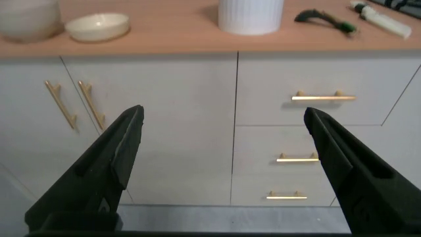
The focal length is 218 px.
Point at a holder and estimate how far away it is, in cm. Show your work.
Location: (250, 16)
Edges: (218, 17), (281, 17)
Span in the image = 281 - 218 = 63 px
Actual span ~ 12.2 cm
Distance from the camera = focal length * actual span / span in the image = 218 * 12.2 / 63 = 42.2 cm
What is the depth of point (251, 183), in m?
0.720
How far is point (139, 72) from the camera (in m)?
0.448
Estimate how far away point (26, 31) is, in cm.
41.3
